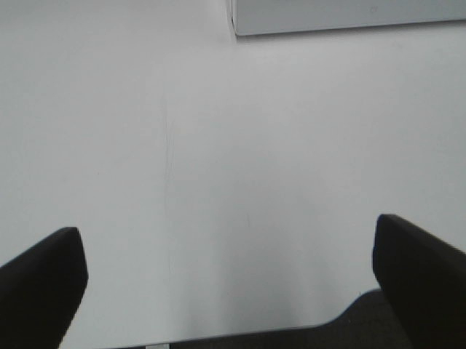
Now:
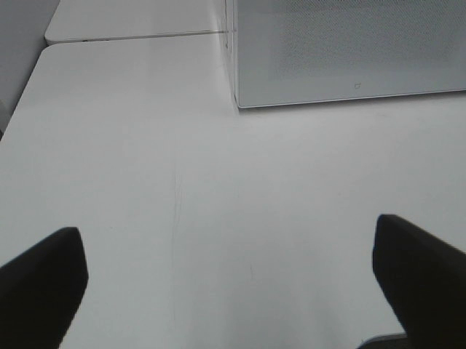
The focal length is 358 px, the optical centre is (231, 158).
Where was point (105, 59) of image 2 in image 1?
out of view
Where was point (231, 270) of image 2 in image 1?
[226, 217]
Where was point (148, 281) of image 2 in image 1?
[139, 229]
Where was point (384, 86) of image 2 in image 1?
[402, 11]
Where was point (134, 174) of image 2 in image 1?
[120, 111]
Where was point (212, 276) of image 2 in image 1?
[207, 224]
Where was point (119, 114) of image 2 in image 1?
[99, 40]
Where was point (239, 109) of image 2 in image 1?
[237, 36]
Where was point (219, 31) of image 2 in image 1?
out of view
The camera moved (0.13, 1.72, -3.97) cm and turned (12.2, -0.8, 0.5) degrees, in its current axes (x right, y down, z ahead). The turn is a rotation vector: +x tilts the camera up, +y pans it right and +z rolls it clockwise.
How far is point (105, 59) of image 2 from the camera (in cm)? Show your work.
Same point in image 1: out of view, so can't triangulate
Depth by eye ≈ 65.5 cm
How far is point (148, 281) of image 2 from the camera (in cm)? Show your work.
Same point in image 1: (139, 229)
Lens distortion: small
Corrected for the turn = (139, 229) rotated by (-12.2, 0.8, -0.5) degrees = (139, 313)
Parallax in y = 313 - 281 = 32 px
Pixels from centre = 313 - 158 = 155 px
Depth = (focal length * move down - pixels from centre * move ahead) / parallax = (358 * 1.72 - 155 * (-3.97)) / 32 = (615.76 - (-615.35)) / 32 = 1231.11 / 32 = 38.5 cm
